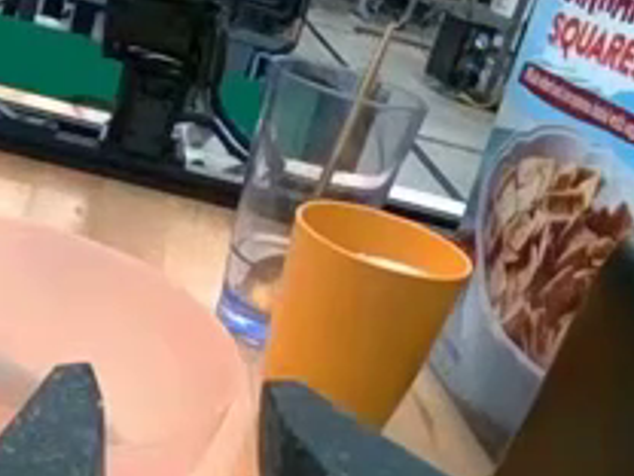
Which has the lower depth value, point <345, 300> or point <458, 465>?
Answer: point <345, 300>
how far is point <373, 199> from point <102, 376> in real life
In centimeters, please.
Answer: 18.7 centimeters
Tell me the distance between the camera and point <486, 392>. In centimeters, please.
Answer: 52.3 centimeters
Taking 92 centimeters as the threshold, is point <373, 199> beyond it from the camera? Reply YES or NO.
Answer: NO
Depth of point <102, 376> from the viewer (centimeters)?
Answer: 40.7 centimeters
Give me the depth of point <333, 266>. In centimeters, please.
Answer: 42.4 centimeters
Say the depth of point <190, 331>. In centimeters, please.
Answer: 39.8 centimeters
